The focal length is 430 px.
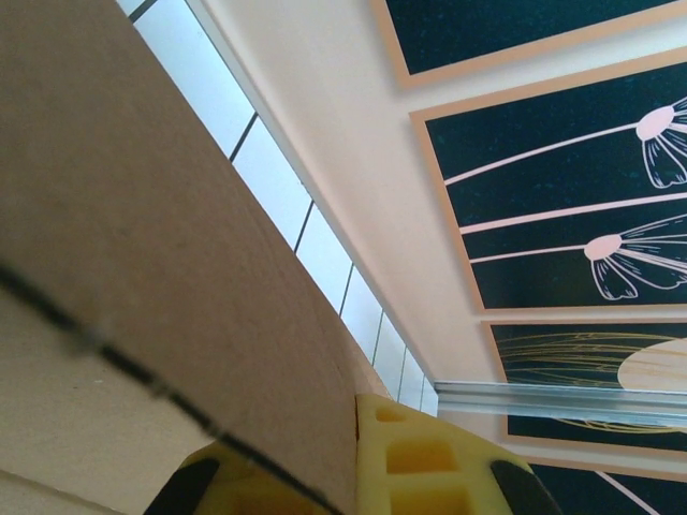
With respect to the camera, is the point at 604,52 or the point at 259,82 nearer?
the point at 604,52

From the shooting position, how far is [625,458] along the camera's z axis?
2.126 feet

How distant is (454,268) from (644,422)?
44.4 centimetres

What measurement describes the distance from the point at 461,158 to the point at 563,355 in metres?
0.406

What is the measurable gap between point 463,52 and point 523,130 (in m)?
0.085

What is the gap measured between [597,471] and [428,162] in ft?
1.928

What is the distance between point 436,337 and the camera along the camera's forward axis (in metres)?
0.659

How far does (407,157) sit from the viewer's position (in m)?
0.389

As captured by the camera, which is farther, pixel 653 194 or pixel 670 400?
pixel 670 400

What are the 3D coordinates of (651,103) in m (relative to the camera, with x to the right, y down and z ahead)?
(0.225, -0.114, 0.305)

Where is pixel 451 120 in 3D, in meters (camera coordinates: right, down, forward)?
(0.091, -0.115, 0.350)

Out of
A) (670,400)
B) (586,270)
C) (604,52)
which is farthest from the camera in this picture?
(670,400)

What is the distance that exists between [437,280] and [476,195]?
0.504 ft

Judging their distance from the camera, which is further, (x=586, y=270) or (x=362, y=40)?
(x=586, y=270)

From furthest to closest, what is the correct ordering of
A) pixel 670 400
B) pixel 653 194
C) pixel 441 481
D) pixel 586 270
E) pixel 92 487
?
pixel 670 400, pixel 586 270, pixel 653 194, pixel 92 487, pixel 441 481

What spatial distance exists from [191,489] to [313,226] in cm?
34.8

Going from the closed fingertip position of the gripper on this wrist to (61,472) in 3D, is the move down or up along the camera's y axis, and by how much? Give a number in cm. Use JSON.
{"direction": "down", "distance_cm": 5.6}

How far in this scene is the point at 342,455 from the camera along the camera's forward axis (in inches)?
2.55

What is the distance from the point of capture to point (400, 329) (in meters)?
0.596

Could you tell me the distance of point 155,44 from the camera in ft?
0.815

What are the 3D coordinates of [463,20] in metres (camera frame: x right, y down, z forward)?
(0.083, -0.163, 0.287)

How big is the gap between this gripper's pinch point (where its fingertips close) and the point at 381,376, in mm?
443

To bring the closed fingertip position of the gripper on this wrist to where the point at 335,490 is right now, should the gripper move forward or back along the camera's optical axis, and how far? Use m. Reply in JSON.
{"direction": "back", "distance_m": 0.037}

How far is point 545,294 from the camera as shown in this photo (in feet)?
1.688

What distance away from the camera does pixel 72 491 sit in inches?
7.19

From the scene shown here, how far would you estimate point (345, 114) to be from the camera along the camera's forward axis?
0.364 metres

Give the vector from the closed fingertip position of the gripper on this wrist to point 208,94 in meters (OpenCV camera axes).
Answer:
(-0.091, -0.146, 0.192)
